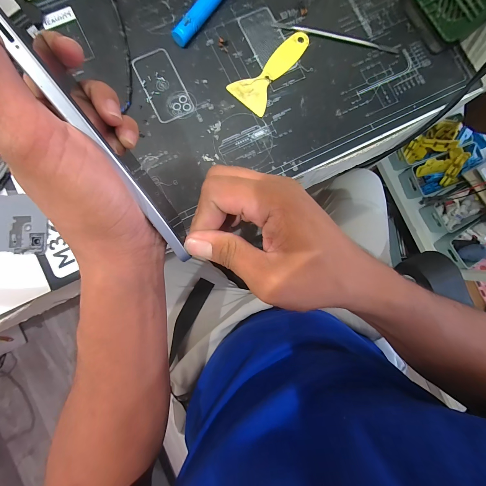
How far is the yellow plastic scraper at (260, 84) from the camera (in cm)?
30.3
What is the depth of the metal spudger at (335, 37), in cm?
31.2
